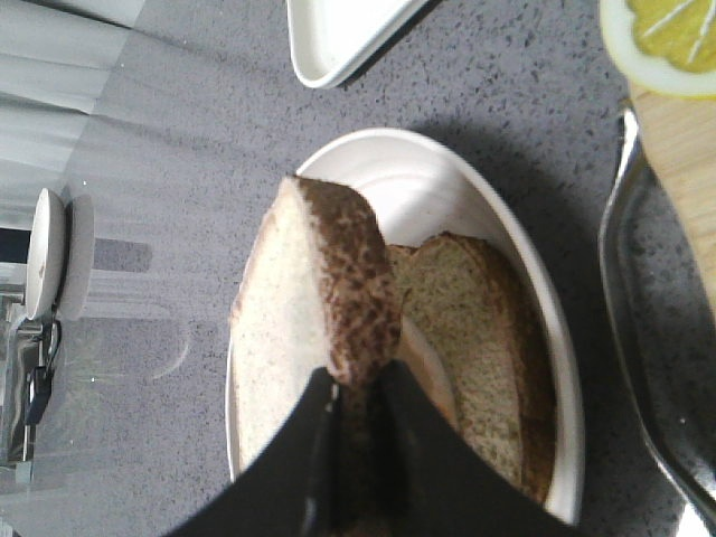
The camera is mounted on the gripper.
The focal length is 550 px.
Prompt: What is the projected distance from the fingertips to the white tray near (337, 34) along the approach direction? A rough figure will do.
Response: Approximately 0.20 m.

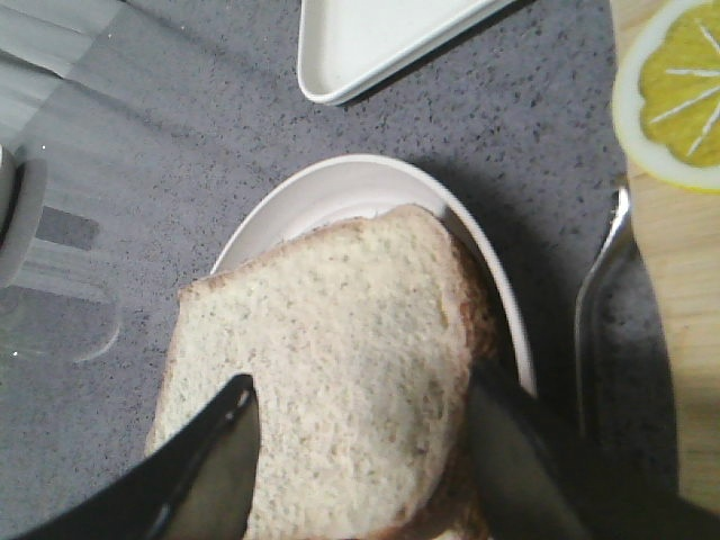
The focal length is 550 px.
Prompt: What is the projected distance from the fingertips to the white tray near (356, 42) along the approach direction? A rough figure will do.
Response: Approximately 0.20 m.

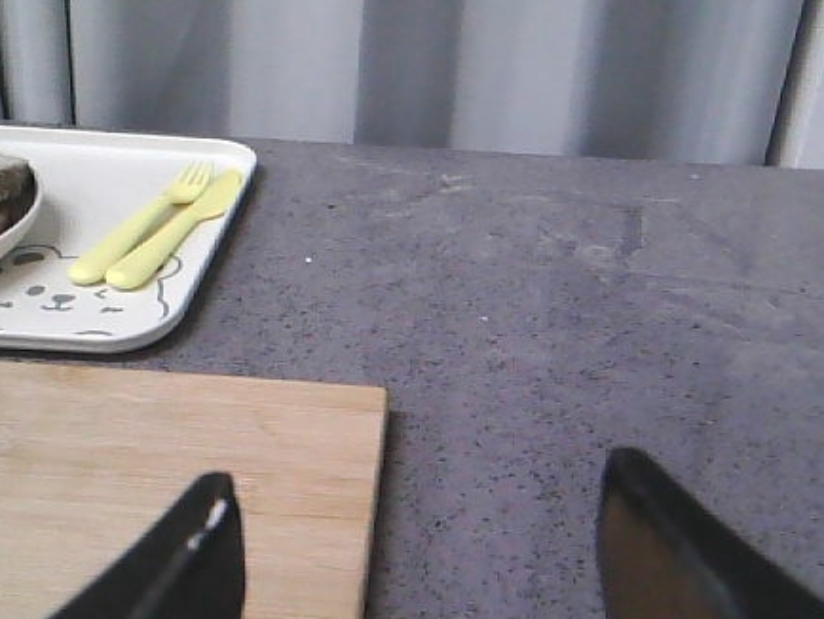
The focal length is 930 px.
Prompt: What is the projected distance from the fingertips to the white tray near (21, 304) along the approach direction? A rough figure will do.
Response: Approximately 0.36 m.

